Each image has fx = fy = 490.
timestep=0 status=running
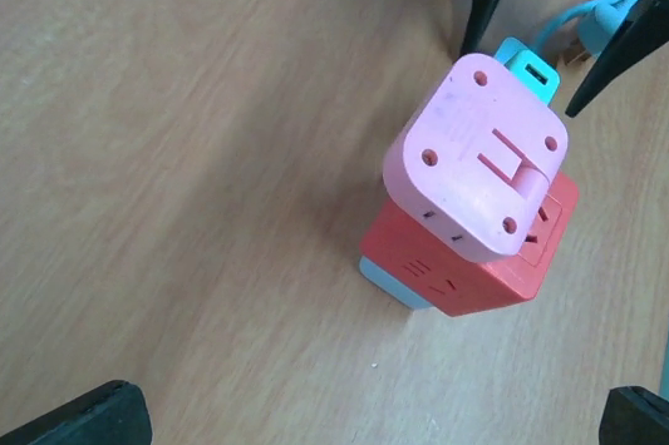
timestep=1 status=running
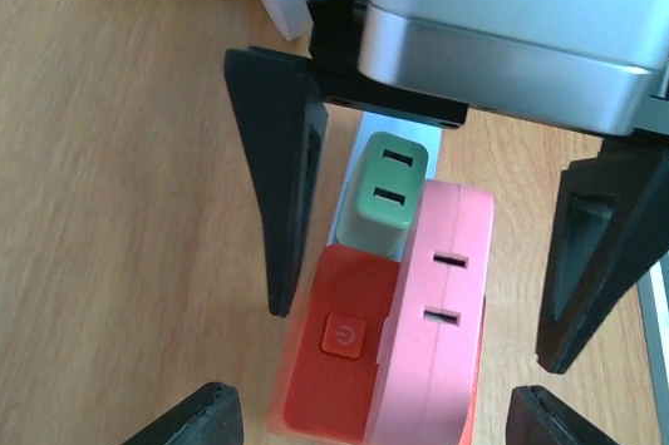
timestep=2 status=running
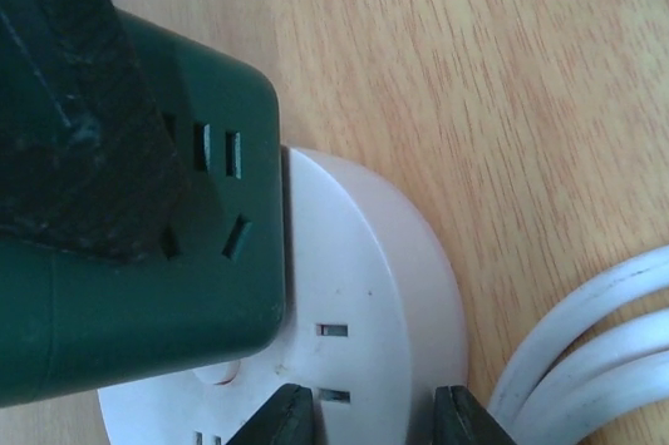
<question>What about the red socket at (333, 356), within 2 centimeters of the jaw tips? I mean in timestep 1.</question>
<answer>No.</answer>
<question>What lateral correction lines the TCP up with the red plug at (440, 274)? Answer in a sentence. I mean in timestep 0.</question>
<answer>The lateral move that lines the hand up with the red plug at (440, 274) is 2.5 centimeters right.</answer>
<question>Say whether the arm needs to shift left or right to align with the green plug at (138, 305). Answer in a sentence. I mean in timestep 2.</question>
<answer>Relative to the end effector, the green plug at (138, 305) falls on the left.</answer>
